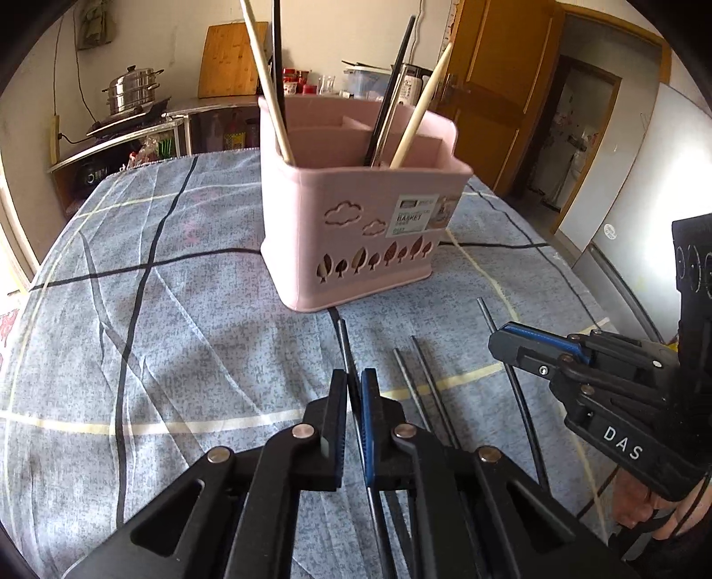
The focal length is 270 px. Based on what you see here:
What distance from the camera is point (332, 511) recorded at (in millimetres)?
116

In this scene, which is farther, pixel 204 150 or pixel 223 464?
pixel 204 150

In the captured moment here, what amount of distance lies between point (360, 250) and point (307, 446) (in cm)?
14.3

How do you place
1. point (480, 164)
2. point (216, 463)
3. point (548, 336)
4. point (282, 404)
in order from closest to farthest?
point (216, 463), point (548, 336), point (282, 404), point (480, 164)

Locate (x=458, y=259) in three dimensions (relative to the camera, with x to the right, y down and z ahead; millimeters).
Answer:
(114, -51, 276)

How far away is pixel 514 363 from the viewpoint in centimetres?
13.0

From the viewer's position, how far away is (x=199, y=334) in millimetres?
168

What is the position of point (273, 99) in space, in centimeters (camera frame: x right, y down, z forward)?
(-3.9, -10.4, 10.4)

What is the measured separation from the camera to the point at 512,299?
24.6 centimetres

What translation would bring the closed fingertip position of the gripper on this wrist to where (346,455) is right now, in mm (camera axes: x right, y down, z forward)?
(-3, 49, 8)

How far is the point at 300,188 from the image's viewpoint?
0.13m

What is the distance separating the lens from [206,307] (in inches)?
7.26

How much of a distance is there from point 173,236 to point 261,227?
9.5 cm

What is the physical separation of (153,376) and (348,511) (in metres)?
0.14

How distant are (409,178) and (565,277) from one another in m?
0.31

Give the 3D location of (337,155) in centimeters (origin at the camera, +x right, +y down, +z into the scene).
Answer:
(-0.9, -10.1, 16.4)

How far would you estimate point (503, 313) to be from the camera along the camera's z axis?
23.1 centimetres

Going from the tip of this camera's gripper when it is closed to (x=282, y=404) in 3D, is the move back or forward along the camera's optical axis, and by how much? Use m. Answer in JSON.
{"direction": "forward", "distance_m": 0.021}

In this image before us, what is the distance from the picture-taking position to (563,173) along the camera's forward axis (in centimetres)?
255.5

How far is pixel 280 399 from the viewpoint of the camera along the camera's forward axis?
6.02 inches

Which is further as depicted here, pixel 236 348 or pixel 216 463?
pixel 236 348

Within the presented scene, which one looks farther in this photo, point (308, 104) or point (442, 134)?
point (442, 134)

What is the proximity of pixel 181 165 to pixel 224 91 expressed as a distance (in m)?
1.05

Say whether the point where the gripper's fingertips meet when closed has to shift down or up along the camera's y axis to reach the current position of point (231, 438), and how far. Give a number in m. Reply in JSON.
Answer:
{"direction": "down", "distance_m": 0.040}

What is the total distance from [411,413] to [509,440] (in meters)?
0.08

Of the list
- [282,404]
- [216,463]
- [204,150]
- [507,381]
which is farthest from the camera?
[204,150]

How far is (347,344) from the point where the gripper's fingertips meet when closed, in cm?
5.5
